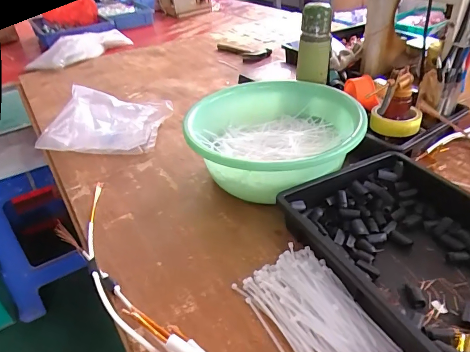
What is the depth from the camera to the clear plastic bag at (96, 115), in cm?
85.2
